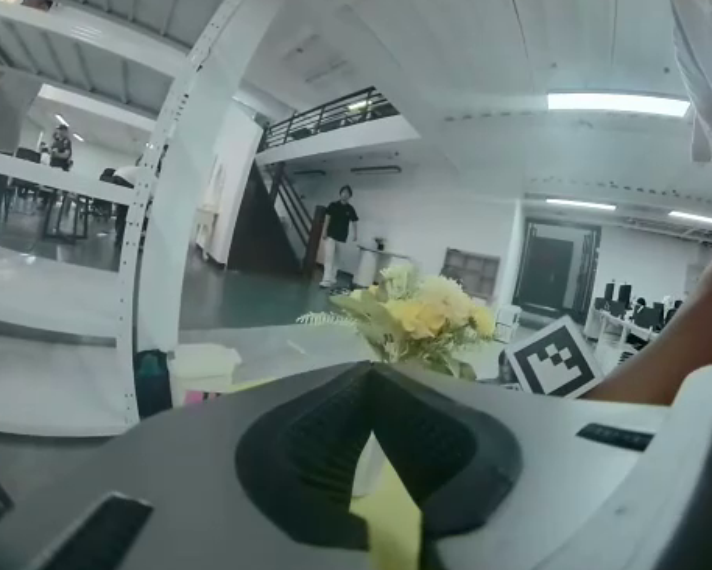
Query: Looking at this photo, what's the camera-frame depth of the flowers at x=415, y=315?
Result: 26 centimeters
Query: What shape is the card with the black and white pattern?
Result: The card is square.
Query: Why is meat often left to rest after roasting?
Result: Resting lets the juices settle back through the meat, so less runs out when it is cut.
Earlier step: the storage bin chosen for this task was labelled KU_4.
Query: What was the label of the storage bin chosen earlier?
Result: The chosen storage bin was labelled KU_4.
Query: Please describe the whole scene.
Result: This is a wide-angle view of a large indoor workspace with white walls, a staircase and a railed upper level. Dark gripper jaws are in the foreground, with a bunch of flowers just beyond them. A few people are in the background, and there are white shelves on the left and desks on the right.
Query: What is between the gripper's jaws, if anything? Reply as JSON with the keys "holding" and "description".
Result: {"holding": true, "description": "a thin yellow strip or sheet"}
